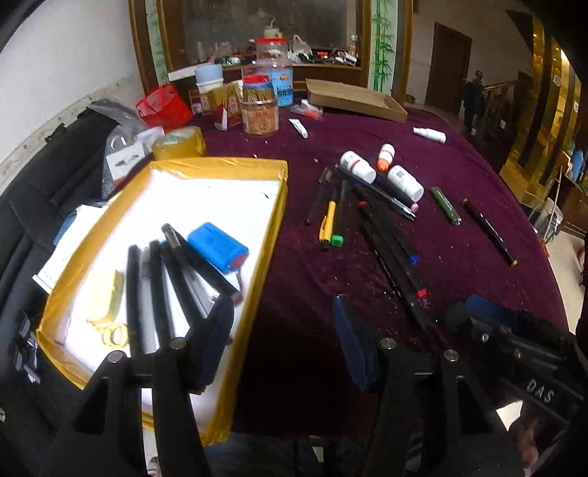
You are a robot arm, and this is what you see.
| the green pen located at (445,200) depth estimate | 29.1 centimeters |
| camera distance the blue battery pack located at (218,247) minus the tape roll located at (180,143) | -14.4 centimeters |
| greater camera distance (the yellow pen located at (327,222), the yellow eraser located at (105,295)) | The yellow pen |
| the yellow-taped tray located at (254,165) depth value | 30.5 centimeters |
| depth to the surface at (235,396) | 14.3 centimeters |
